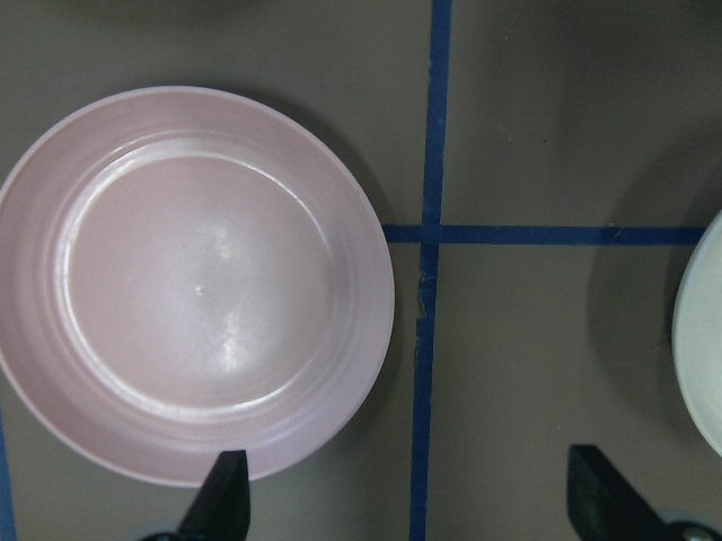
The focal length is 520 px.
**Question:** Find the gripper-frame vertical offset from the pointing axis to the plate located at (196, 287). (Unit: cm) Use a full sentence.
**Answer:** The up/down move of the end effector in its own frame that lines it up with the plate located at (196, 287) is 3.6 centimetres up.

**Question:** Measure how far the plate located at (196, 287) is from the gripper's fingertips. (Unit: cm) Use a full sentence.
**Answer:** From the end effector fingertips to the plate located at (196, 287) it is 15.9 centimetres.

